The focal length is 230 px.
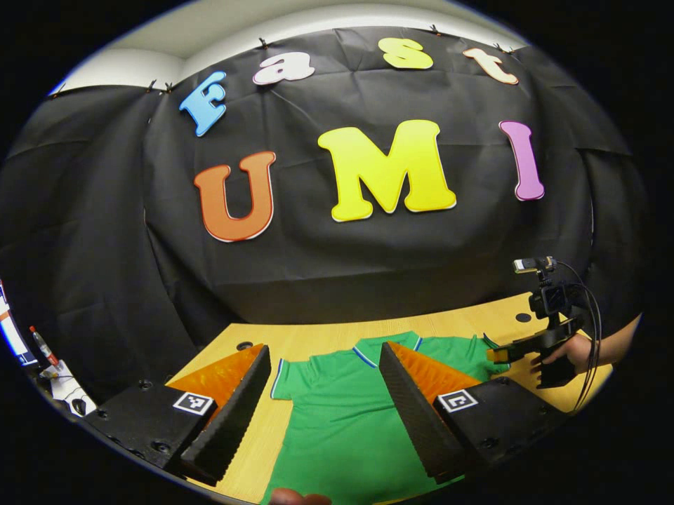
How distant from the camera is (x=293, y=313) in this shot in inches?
26.30

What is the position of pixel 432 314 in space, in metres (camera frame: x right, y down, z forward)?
(0.286, 0.209, 0.606)

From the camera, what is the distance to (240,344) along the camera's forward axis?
1.851 ft

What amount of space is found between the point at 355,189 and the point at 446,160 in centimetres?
27.5

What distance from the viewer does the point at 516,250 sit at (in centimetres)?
53.9

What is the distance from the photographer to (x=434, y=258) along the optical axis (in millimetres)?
574

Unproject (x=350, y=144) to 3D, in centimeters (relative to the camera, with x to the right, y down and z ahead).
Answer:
(4.0, -32.9, 54.1)

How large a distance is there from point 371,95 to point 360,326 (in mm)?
778

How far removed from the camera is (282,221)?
620 millimetres

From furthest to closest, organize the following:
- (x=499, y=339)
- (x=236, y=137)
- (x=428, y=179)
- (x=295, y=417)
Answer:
(x=236, y=137) → (x=428, y=179) → (x=499, y=339) → (x=295, y=417)

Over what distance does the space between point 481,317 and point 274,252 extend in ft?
2.110

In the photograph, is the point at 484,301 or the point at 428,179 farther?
the point at 484,301

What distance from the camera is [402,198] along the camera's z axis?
553mm

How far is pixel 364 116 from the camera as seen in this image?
0.520 metres

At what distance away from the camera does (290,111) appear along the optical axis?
554 mm

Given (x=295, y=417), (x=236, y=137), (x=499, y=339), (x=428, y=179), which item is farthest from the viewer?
(x=236, y=137)

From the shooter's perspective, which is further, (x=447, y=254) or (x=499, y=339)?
(x=447, y=254)

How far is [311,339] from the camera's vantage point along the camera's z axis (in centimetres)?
57.5

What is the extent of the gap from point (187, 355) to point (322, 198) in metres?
0.884

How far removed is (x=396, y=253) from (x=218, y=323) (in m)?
0.690

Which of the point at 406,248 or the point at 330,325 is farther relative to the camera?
the point at 330,325

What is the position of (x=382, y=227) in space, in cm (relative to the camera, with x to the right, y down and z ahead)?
(12.1, -7.4, 57.6)

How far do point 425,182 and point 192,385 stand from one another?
620mm
